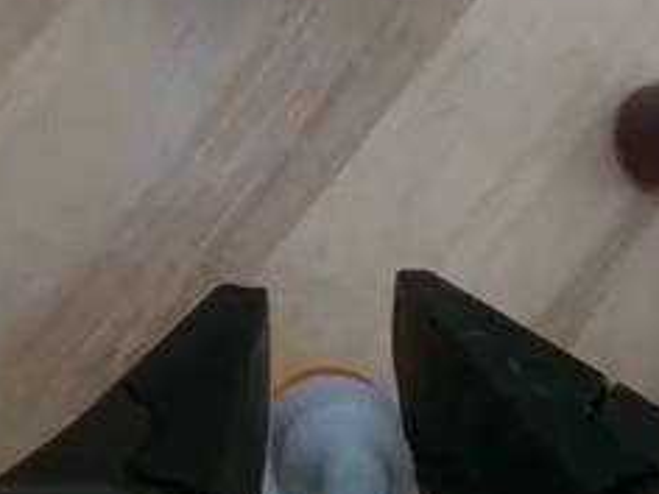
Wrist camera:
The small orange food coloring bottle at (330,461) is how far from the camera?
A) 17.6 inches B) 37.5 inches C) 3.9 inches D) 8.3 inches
C
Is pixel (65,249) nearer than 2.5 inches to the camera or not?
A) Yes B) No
B
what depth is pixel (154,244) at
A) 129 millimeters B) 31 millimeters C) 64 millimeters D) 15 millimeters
A
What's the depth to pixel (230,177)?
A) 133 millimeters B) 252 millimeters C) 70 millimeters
A
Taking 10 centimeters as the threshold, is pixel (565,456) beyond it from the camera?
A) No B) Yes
A
